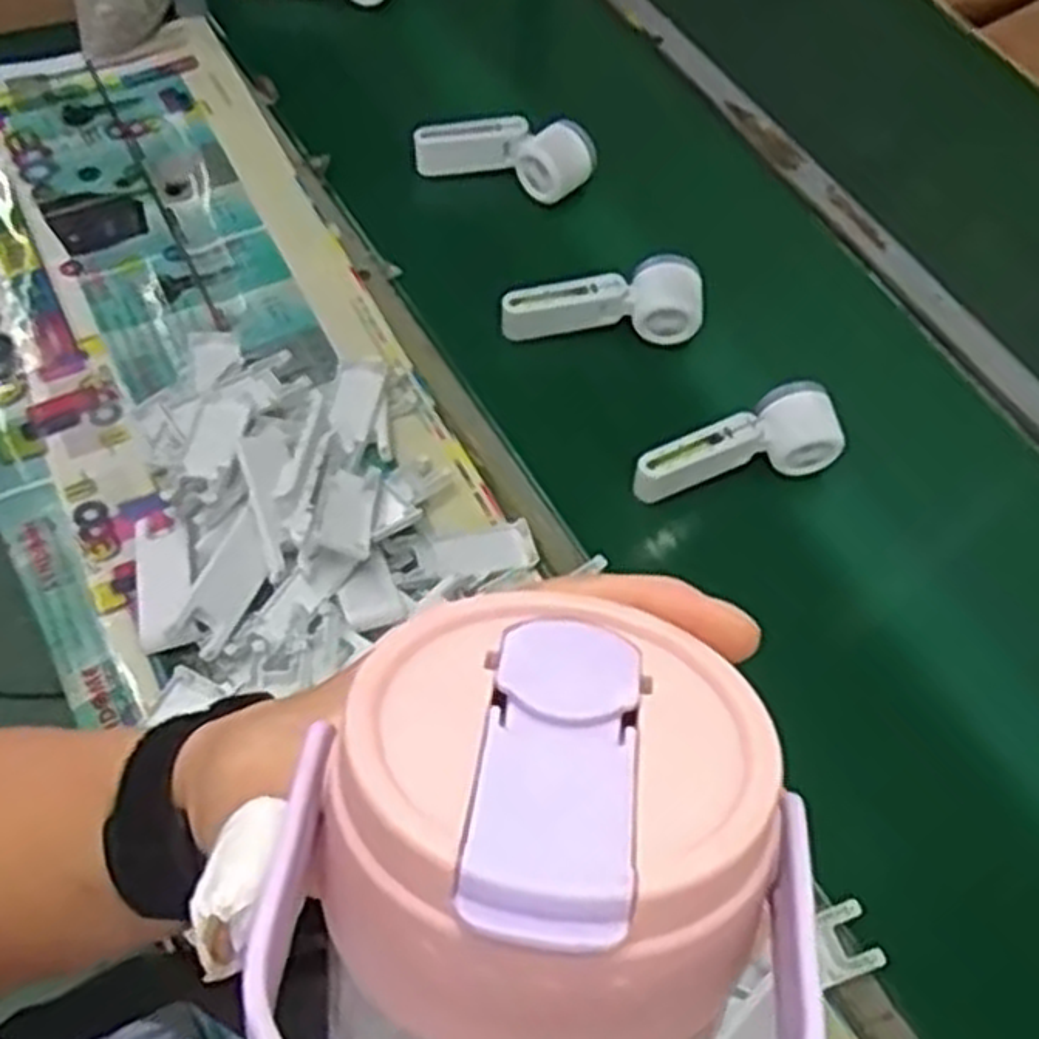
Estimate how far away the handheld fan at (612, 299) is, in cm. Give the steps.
Endpoints: (500, 300), (703, 300)
True size ≈ 17.1 cm
Size in pixels = 703 - 500 = 203 px
Focal length ≈ 1070 px
Depth = focal length × true size / size in pixels = 1070 × 17.1 / 203 = 90.1 cm
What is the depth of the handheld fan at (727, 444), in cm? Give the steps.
Endpoints: (632, 485), (838, 416)
True size ≈ 16.7 cm
Size in pixels = √((838 - 632)² + (485 - 416)²) = 217 px
Depth = focal length × true size / size in pixels = 1070 × 16.7 / 217 = 82.3 cm
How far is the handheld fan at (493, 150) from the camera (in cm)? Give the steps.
Endpoints: (413, 150), (596, 164)
True size ≈ 17.1 cm
Size in pixels = √((596 - 413)² + (164 - 150)²) = 184 px
Depth = focal length × true size / size in pixels = 1070 × 17.1 / 184 = 99.4 cm
